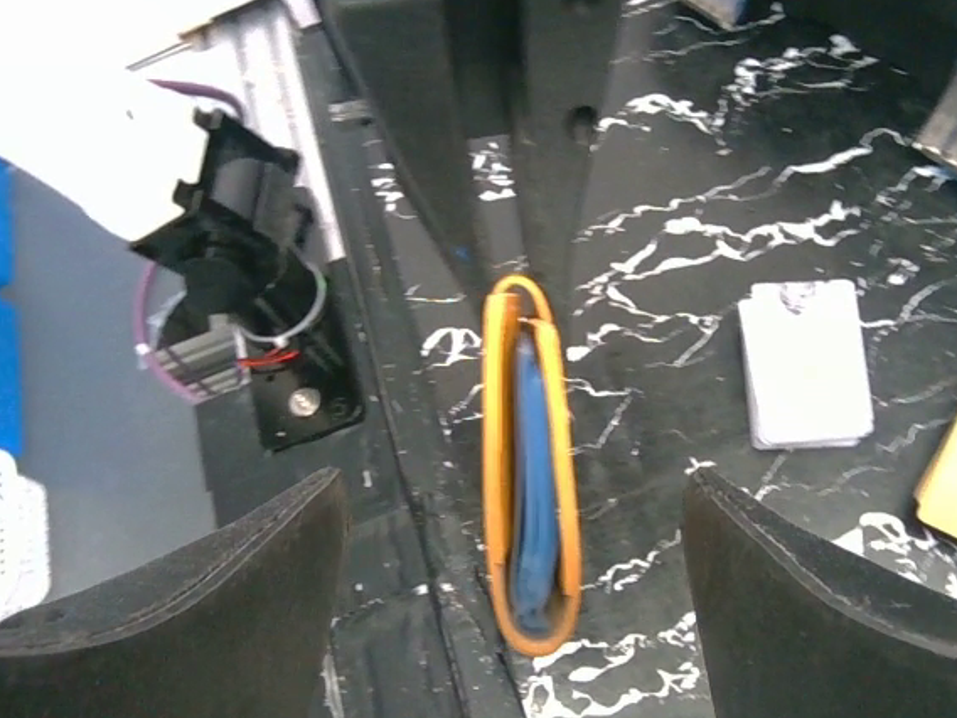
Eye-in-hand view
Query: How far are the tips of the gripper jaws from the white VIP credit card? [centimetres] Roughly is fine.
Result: approximately 30 cm
